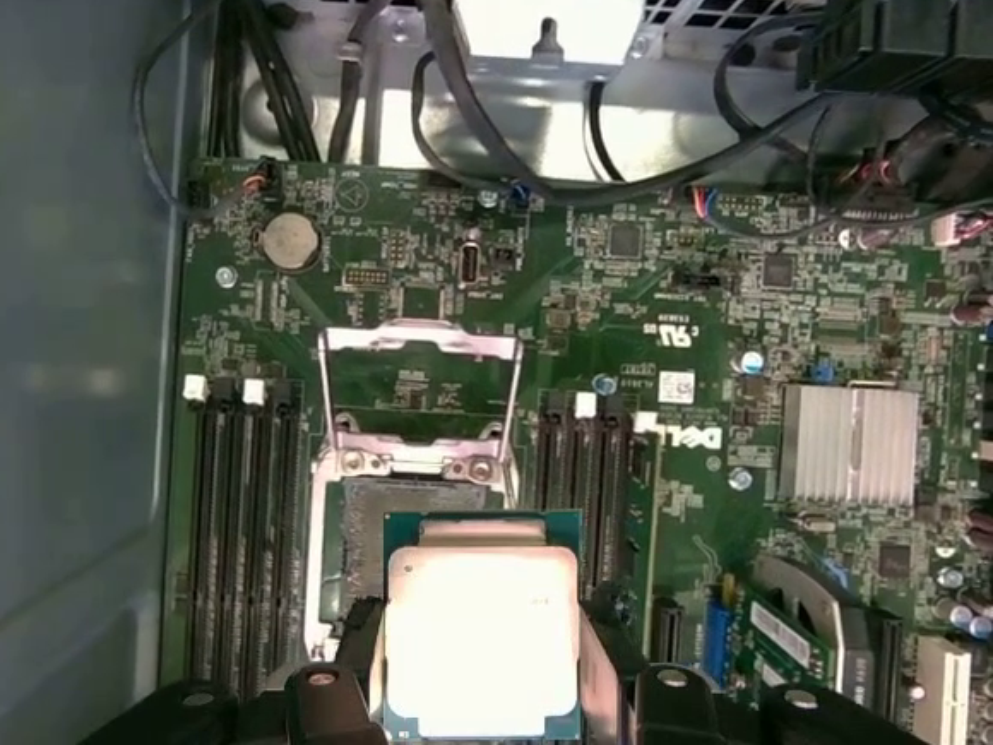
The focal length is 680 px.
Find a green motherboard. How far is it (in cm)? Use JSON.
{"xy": [687, 329], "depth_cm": 25.3}
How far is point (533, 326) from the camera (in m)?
0.252
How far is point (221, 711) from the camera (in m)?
0.099
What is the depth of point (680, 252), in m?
0.253
